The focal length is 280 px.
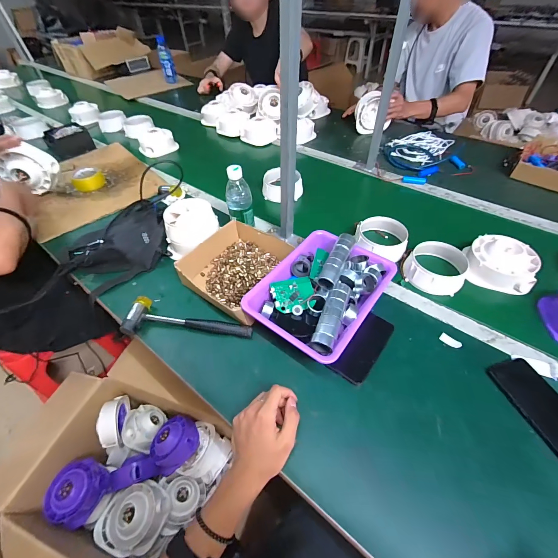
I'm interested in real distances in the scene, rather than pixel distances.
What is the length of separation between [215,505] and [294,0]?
69.5 cm

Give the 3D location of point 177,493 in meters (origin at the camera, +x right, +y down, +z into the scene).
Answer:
(-0.271, 0.573, 0.753)

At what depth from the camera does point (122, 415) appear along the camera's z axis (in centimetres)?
88.0

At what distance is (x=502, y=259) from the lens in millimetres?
605

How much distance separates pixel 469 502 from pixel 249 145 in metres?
1.212

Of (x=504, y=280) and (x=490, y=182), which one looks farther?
(x=490, y=182)

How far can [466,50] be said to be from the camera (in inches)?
41.93

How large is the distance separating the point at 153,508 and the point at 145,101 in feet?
5.535

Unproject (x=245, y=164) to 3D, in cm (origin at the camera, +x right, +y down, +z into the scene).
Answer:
(-14.4, -49.2, 121.3)

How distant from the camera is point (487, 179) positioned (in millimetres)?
948

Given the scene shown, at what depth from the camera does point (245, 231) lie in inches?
27.47

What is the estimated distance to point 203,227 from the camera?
69.5cm

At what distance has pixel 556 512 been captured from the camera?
35.4 cm

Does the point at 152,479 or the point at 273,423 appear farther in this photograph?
the point at 152,479

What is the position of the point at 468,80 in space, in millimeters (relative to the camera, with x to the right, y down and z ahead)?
(728, -765, 1083)

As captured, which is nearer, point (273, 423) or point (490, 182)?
point (273, 423)

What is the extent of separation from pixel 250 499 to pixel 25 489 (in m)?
0.702

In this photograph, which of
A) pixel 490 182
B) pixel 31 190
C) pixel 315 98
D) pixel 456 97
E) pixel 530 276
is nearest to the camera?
pixel 530 276

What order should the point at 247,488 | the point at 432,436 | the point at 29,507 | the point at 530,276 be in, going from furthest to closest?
the point at 29,507 → the point at 530,276 → the point at 432,436 → the point at 247,488

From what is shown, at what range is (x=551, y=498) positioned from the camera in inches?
14.31

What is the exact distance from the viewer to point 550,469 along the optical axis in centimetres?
38.5

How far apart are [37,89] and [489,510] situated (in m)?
2.284

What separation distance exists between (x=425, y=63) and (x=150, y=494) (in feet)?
5.988
